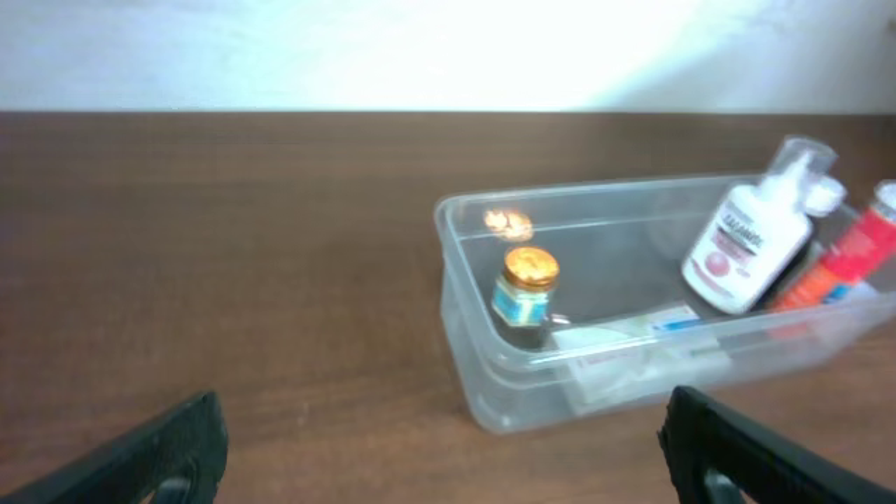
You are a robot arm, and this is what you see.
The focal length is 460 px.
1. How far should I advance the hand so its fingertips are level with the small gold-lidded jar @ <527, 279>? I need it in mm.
208mm
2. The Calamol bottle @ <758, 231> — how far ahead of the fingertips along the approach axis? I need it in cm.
24.4cm
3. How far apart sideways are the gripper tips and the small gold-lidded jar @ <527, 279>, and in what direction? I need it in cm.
right: 5.5cm
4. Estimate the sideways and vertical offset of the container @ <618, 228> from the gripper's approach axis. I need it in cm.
right: 13.7cm, down: 7.2cm
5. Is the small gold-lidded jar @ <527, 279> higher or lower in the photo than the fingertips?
higher
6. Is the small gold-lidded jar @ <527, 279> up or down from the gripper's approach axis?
down
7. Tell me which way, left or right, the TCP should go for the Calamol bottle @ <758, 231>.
right
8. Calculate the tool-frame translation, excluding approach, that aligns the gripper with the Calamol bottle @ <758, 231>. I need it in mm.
right: 234mm, down: 64mm
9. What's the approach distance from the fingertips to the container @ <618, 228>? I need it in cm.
26.9cm
